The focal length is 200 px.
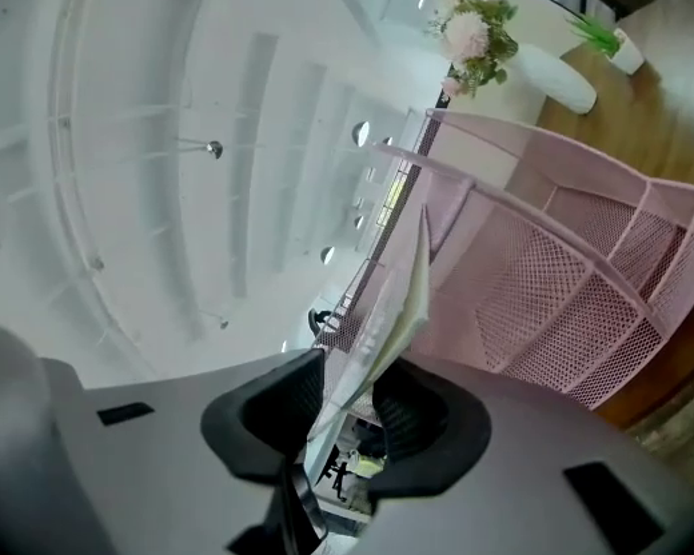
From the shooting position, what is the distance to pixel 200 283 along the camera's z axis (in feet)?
10.424

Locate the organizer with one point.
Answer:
[577,286]

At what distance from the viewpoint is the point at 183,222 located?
2.322m

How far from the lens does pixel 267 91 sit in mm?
2232

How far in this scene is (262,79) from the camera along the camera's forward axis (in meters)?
2.015

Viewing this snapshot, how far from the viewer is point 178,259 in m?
2.530

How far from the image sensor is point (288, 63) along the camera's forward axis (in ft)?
7.041

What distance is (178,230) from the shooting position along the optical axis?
7.557ft

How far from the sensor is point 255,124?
2476 mm
